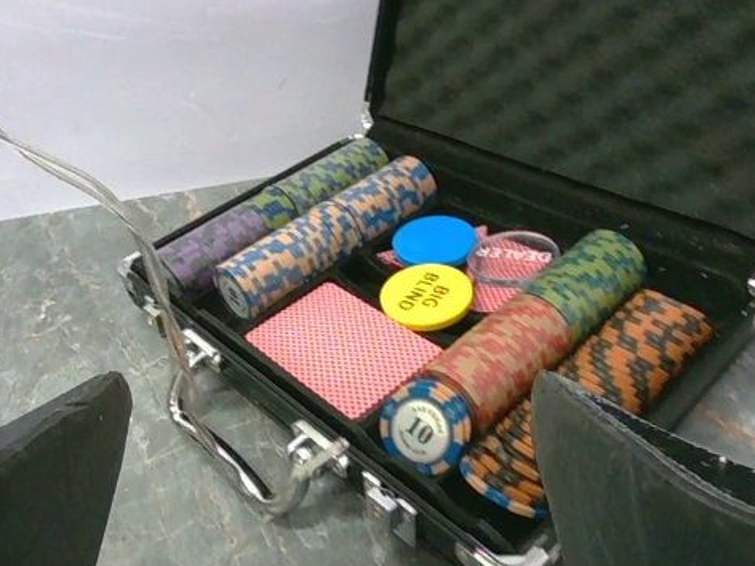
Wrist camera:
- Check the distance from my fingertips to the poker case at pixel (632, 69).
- It's 12.4 inches.
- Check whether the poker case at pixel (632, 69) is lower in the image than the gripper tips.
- No.
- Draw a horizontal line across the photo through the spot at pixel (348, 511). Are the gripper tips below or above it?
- In the photo, the gripper tips are above the spot at pixel (348, 511).
